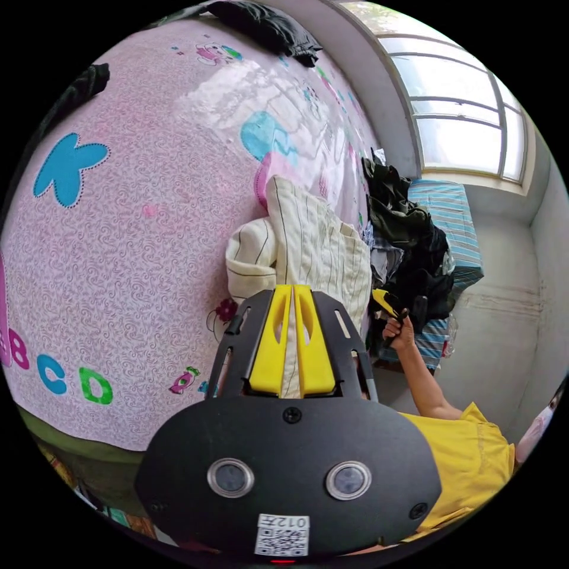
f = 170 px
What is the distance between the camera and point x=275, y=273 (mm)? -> 170 mm
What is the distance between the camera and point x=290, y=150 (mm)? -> 241 mm
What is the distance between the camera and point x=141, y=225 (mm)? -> 109 mm
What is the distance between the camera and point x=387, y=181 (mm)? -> 648 mm
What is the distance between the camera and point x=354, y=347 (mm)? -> 76 mm
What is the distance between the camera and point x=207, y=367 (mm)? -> 173 mm
